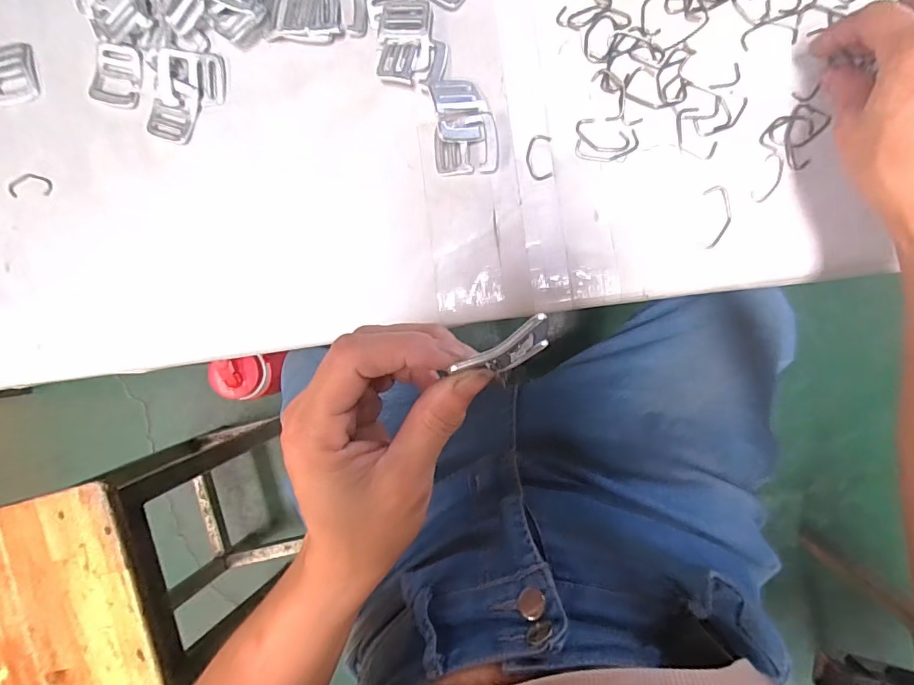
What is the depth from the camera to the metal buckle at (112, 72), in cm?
37.7
